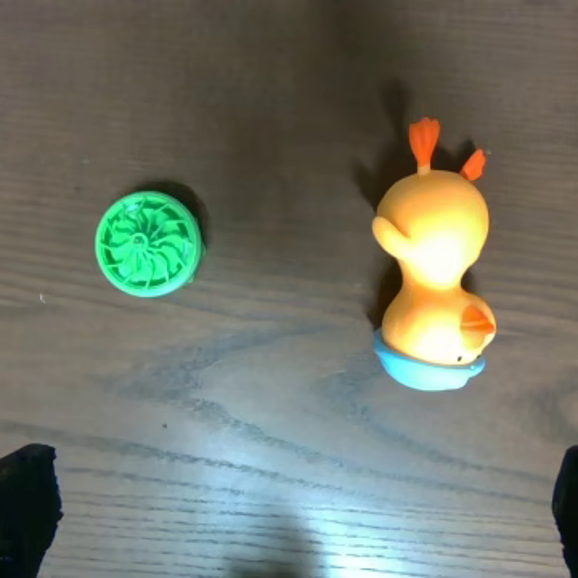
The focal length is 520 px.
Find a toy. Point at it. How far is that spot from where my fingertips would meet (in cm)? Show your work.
Where the fingertips would meet: pixel (295, 474), depth ≈ 9.5 cm
Toy: pixel (435, 331), depth ≈ 23.3 cm
Forward = object depth - fingertip depth = 23.3 - 9.5 = 13.8 cm
Right of the fingertips ≈ 6.1 cm
Down from the fingertips ≈ -1.5 cm
Distance = sqrt(forward^2 + right^2 + down^2) = sqrt(13.8^2 + 6.1^2 + (-1.5)^2) = 15.2 cm
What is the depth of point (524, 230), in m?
0.282
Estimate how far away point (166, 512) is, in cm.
28.1
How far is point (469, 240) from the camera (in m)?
0.238
